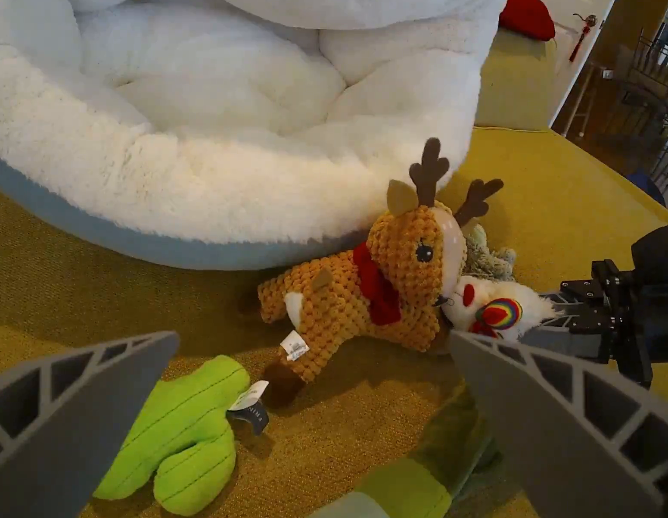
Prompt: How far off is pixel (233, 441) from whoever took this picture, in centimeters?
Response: 23.1

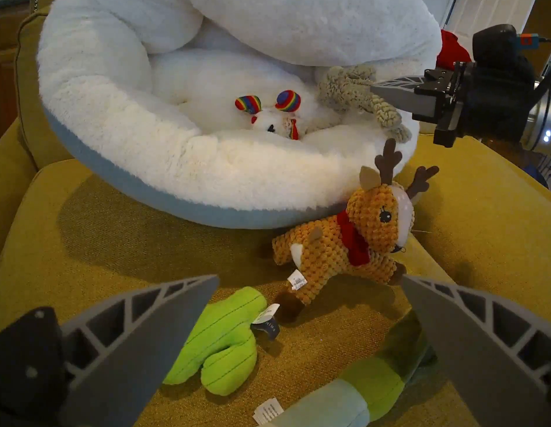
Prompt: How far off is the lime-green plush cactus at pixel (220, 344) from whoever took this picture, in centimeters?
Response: 22.0

